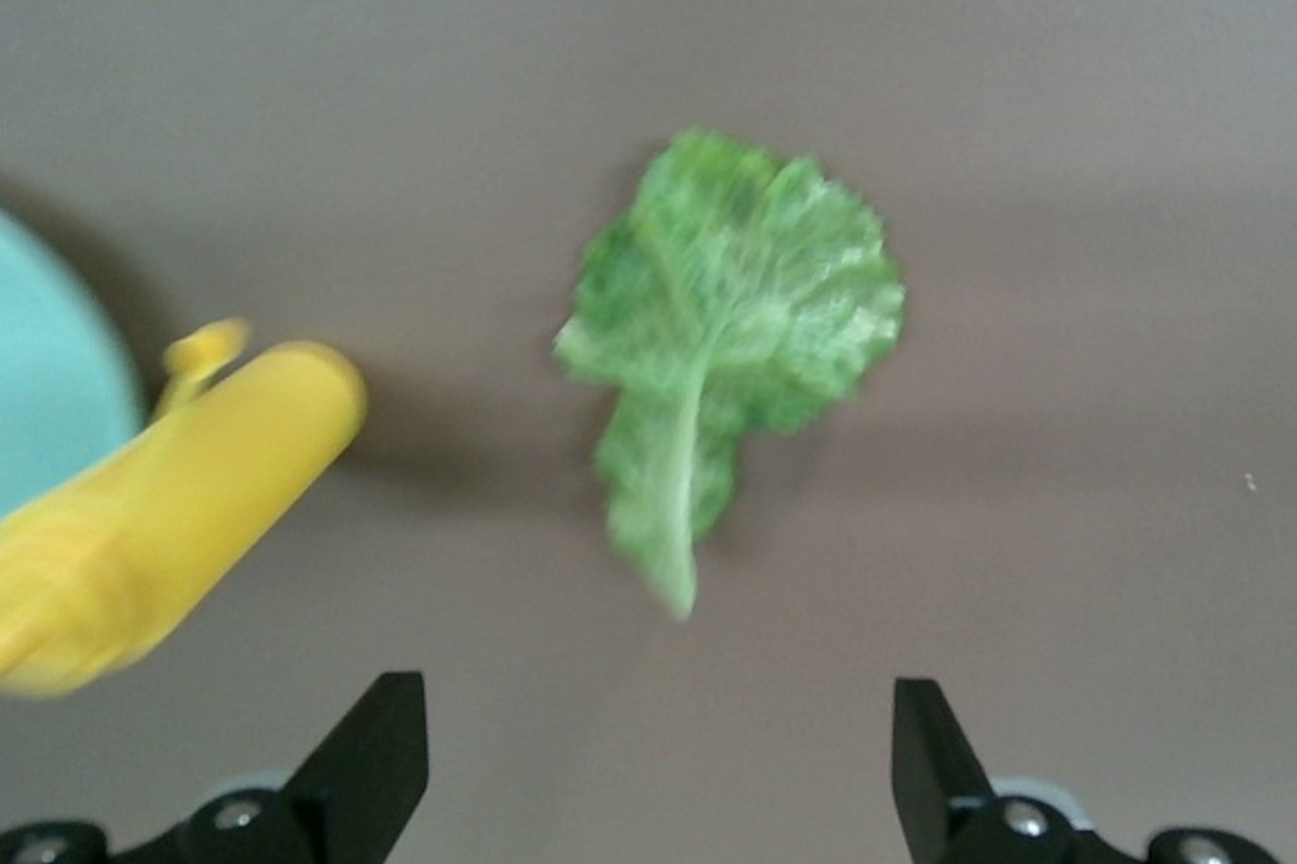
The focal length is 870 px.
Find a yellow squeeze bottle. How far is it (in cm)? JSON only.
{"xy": [113, 557], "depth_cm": 20.6}
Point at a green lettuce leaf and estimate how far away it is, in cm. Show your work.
Position in the image: (741, 299)
Edge pixels: (602, 477), (828, 181)
Size in pixels = √((828 − 602)² + (477 − 181)²) = 372 px
True size ≈ 13.9 cm
Distance from the camera = focal length × true size / size in pixels = 870 × 13.9 / 372 = 32.5 cm
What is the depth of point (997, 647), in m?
0.386
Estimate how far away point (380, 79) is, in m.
0.304
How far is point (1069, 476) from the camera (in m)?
0.358
